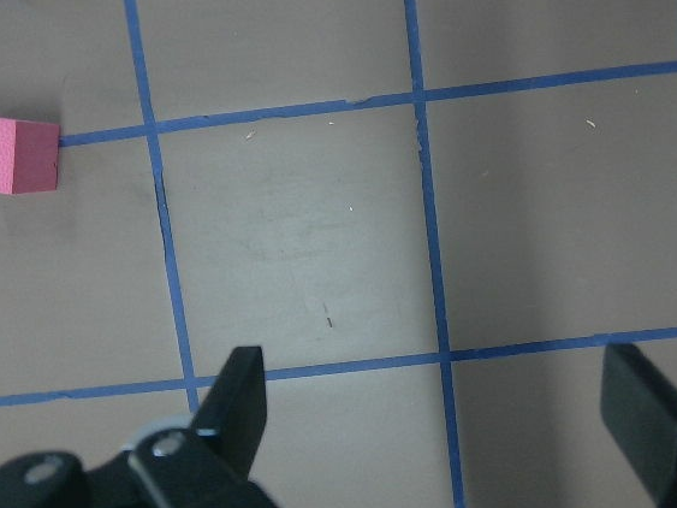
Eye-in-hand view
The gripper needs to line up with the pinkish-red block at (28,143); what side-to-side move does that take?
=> 31.9 cm left
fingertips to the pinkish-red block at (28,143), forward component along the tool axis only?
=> 31.1 cm
